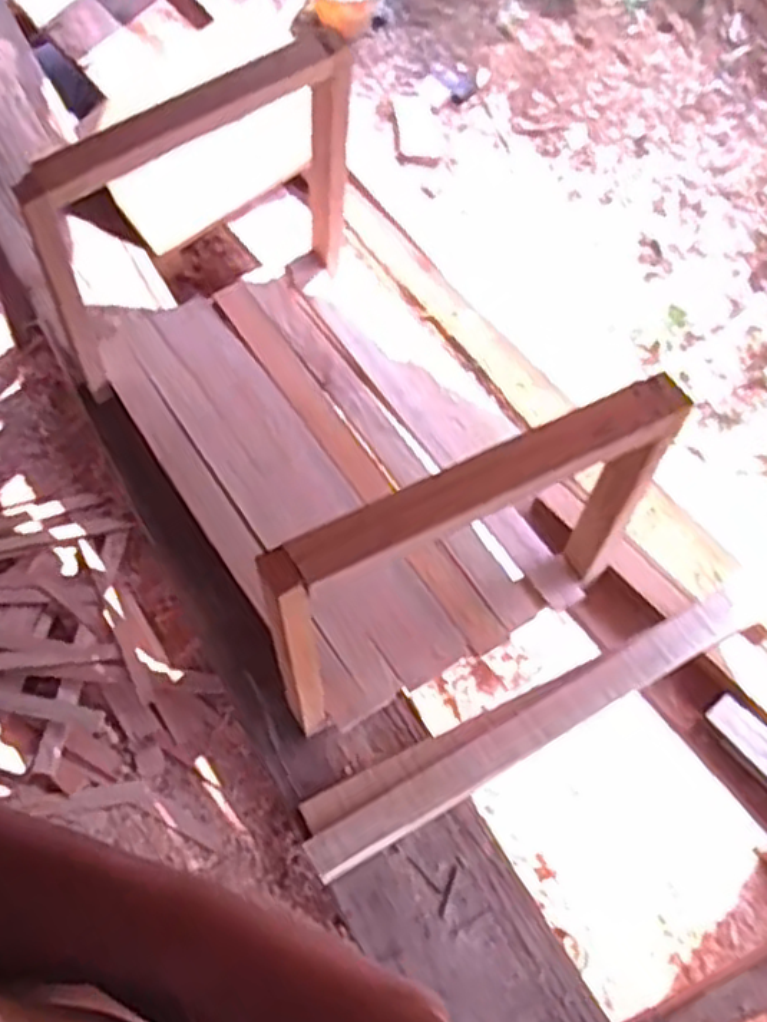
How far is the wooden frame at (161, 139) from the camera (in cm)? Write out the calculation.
Edge pixels: (30, 238), (352, 72)
Real size ~ 36.5 cm
Size in pixels = sqrt((352 - 30)**2 + (238 - 72)**2) = 362 px
Focal length ~ 920 px
Distance = focal length * real size / size in pixels = 920 * 36.5 / 362 = 92.8 cm
